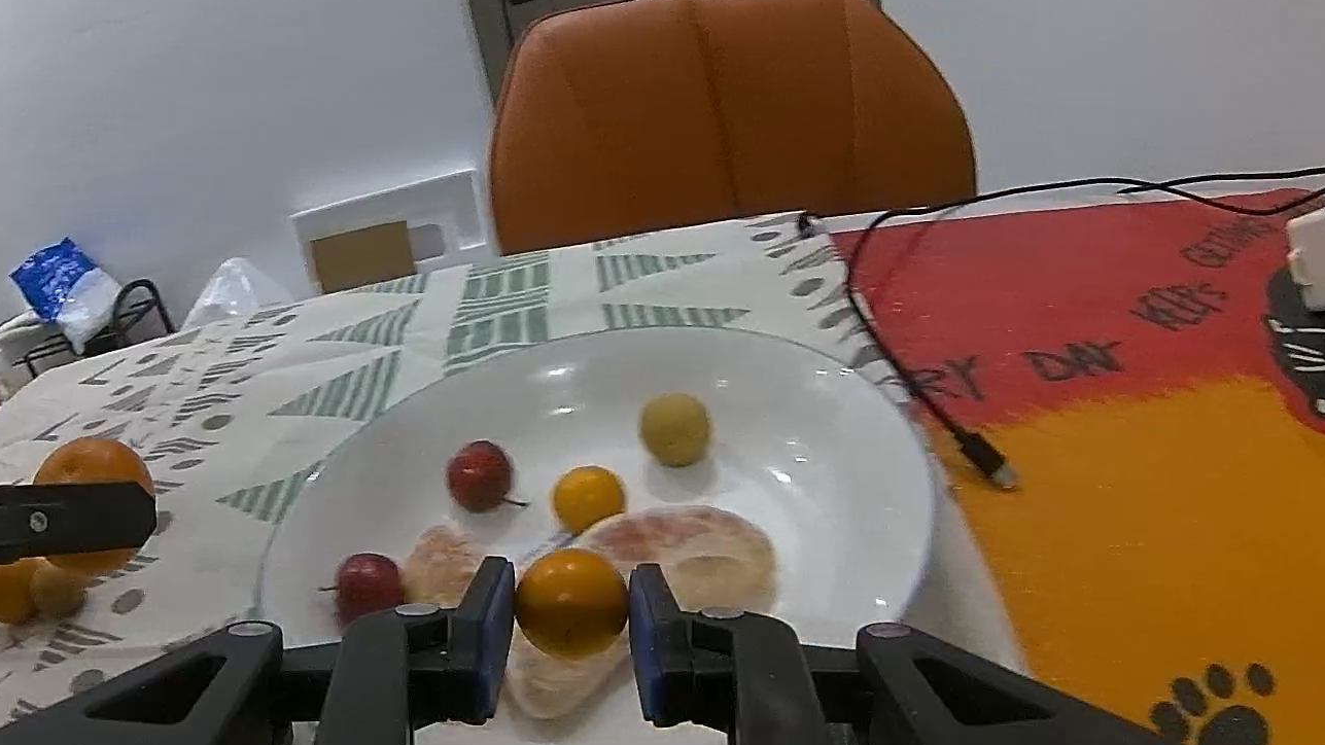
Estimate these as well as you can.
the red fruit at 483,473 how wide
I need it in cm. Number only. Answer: 2.5
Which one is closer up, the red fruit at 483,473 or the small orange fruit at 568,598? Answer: small orange fruit
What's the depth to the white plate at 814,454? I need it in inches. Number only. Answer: 9.9
